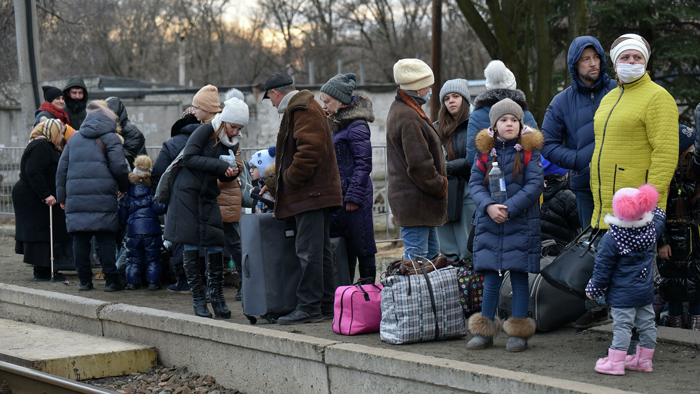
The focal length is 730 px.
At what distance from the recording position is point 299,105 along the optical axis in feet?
18.2

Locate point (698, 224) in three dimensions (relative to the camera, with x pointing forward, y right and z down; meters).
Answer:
(5.05, 2.40, 0.19)

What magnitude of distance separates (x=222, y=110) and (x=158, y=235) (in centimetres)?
216

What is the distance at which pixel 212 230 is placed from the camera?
19.8 ft

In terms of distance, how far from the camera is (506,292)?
549cm

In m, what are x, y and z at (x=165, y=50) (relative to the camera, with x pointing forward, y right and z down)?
(47.59, -12.01, -9.52)

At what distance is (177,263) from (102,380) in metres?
2.28

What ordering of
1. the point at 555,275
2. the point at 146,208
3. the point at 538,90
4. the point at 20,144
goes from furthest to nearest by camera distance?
the point at 20,144 > the point at 538,90 > the point at 146,208 > the point at 555,275

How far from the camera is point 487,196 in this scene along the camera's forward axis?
4.73 m

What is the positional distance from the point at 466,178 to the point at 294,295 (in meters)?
1.79

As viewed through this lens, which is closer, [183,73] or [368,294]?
[368,294]

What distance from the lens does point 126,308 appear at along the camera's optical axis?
6297 mm

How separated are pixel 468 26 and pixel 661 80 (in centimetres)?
1956

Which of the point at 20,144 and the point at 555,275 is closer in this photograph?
the point at 555,275

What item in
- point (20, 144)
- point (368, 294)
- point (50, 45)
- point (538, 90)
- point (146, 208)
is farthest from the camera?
point (50, 45)

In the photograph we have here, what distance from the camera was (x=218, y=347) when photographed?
538cm

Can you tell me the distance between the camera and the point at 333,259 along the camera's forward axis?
235 inches

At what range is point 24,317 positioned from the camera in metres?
7.24

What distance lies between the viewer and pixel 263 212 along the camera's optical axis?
6.64 metres

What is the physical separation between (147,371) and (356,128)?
2570mm

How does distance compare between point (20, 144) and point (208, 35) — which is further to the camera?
point (208, 35)

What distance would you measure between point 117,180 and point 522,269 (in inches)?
186

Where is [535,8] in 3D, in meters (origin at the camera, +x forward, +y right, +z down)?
(12.27, 3.11, -3.16)
